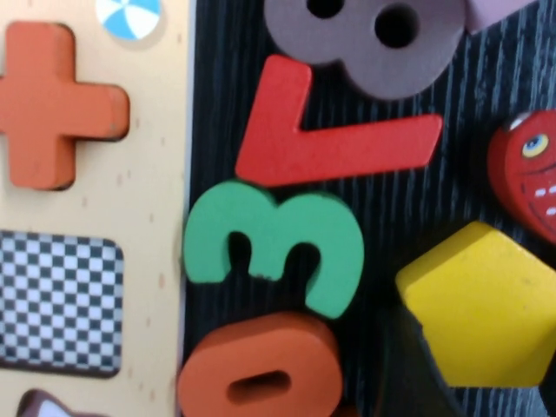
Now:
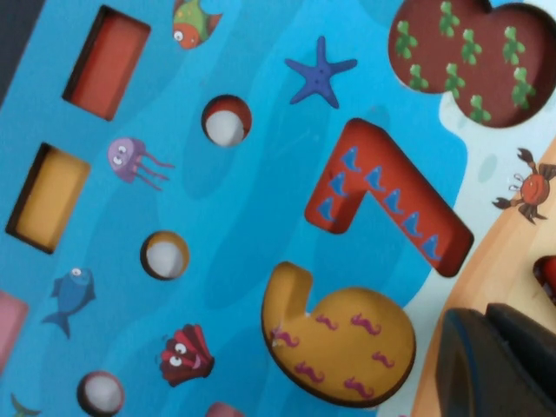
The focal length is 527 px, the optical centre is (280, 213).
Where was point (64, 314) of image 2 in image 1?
out of view
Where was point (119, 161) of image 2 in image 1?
out of view
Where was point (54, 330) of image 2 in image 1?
out of view
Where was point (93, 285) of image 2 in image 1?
out of view
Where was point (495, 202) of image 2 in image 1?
out of view
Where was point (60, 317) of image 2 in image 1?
out of view
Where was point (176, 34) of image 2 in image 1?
out of view
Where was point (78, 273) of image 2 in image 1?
out of view
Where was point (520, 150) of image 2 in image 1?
out of view
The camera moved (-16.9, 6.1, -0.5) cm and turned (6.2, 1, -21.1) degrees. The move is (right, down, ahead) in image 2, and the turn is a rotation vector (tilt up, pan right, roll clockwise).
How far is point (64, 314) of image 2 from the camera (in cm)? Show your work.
Same point in image 1: out of view, so can't triangulate
Estimated depth ≈ 13.2 cm
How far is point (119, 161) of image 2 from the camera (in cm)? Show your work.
Same point in image 1: out of view, so can't triangulate
Estimated depth ≈ 12.9 cm
